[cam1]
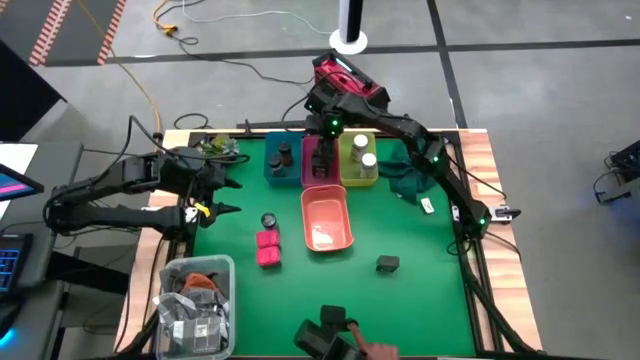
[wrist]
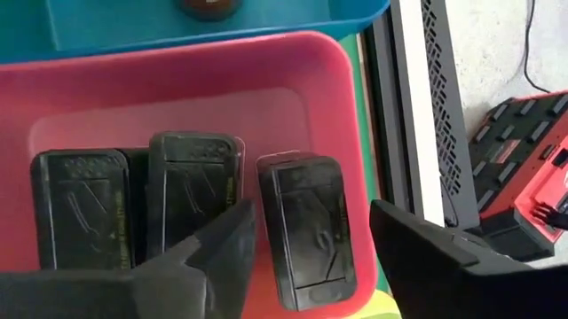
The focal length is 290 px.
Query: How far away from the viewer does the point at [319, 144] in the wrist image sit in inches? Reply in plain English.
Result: Its depth is about 6.8 in.
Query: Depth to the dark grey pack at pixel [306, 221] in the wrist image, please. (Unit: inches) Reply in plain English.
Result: The dark grey pack at pixel [306, 221] in the wrist image sits about 4.2 in away.
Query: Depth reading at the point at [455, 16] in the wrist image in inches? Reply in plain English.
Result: Looks like 43.9 in.
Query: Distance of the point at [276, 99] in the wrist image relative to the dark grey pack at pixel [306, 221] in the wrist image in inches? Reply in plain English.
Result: Just about 4.0 in.
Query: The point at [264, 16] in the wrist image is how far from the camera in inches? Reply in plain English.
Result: 7.2 in, roughly.
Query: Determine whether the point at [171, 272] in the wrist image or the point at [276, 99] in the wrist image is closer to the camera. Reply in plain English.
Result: Should be the point at [171, 272] in the wrist image.
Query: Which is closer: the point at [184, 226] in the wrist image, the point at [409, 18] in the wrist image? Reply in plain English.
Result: I'd say the point at [184, 226] in the wrist image.
